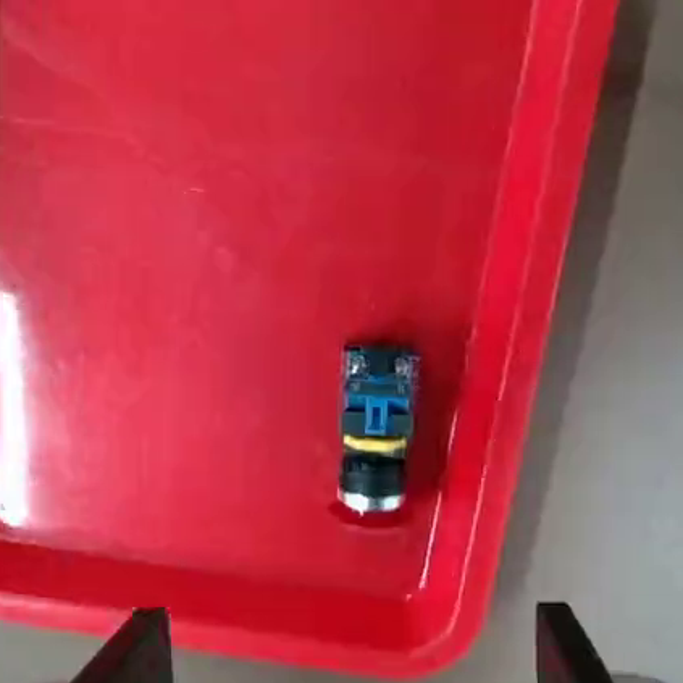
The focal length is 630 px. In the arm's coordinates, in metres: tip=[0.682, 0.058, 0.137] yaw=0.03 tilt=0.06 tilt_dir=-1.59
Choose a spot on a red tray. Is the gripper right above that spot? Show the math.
Red tray: at (149, 205)
Going straight down, the gripper lands at: (372, 486)
Error right in the image ≈ -0.093 m
Error up in the image ≈ 0.112 m
Image right, in the arm's axes = (cos(yaw), sin(yaw)) = (cos(0.03), sin(0.03)) = (1.000, 0.030)
Image up, in the arm's axes = (-sin(yaw), cos(yaw)) = (-0.030, 1.000)
Move = error right · image right + error up · image up = -0.093 · (1.000, 0.030) + 0.112 · (-0.030, 1.000) = (-0.096, 0.109) m
New position = tip + move = (0.682, 0.058) + (-0.096, 0.109) = (0.586, 0.167) m
Length of the move = √((-0.096)² + 0.109²) = 0.145 m
Lined up (within 0.02 m)? 0.145 ≥ 0.02, so no
